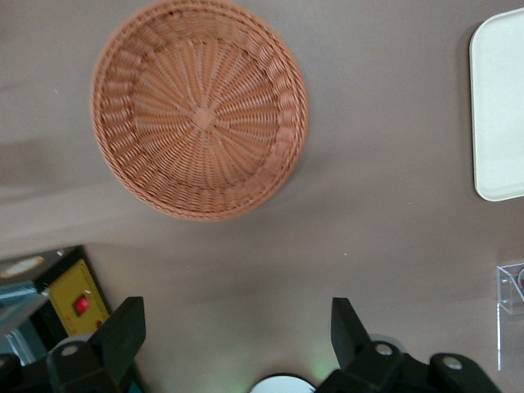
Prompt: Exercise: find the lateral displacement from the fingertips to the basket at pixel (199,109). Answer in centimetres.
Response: 8.1 to the left

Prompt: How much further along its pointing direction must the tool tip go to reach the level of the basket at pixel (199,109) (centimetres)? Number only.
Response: 32.9

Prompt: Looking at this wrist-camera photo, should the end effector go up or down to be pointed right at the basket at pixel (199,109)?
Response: up

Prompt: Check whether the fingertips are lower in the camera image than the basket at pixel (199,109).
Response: yes

